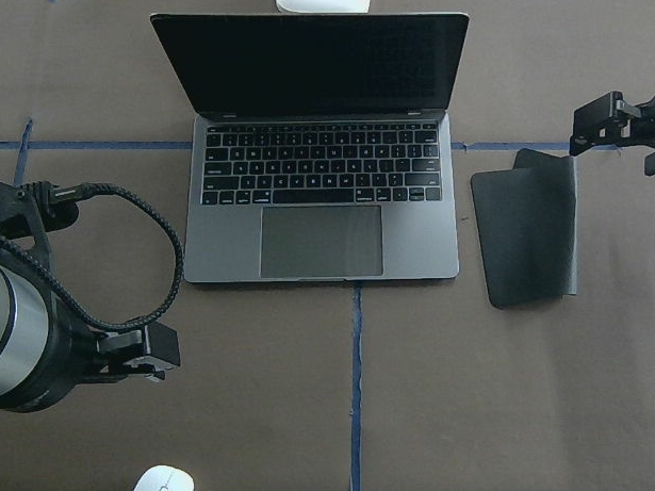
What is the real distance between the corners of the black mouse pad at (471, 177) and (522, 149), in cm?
7.1
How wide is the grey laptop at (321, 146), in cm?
31.1
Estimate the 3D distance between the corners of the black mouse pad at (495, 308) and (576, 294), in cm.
9.1
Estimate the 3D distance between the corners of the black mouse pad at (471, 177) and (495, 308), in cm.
16.3
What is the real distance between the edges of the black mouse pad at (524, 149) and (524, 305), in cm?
19.3
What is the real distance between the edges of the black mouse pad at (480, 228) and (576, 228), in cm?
10.8
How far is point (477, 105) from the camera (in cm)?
92.3
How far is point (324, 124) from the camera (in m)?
0.895
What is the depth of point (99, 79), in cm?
93.0
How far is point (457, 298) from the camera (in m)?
0.829
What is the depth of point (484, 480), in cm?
76.3
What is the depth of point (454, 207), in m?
0.863
